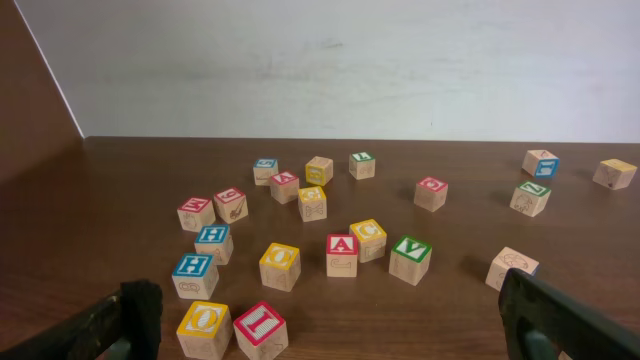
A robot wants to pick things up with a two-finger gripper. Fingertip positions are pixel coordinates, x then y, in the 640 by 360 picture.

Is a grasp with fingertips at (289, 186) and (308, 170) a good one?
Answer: No

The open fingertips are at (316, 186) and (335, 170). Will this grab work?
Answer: Yes

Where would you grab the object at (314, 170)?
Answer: [[301, 171], [340, 181]]

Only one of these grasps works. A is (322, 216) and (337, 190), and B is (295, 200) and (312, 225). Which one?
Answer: B

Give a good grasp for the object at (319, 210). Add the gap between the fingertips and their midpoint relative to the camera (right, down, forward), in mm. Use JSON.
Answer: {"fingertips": [[292, 213], [331, 206]], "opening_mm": 51, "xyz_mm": [-11, 37, 414]}

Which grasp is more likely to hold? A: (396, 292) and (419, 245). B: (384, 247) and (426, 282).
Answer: A

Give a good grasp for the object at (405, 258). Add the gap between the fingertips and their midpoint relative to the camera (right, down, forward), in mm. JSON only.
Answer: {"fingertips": [[375, 271], [444, 270]], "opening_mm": 68, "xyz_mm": [88, 89, 320]}

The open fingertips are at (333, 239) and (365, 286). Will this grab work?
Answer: Yes

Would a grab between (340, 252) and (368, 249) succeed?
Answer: No

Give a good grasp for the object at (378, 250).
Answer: [[316, 255], [391, 246]]

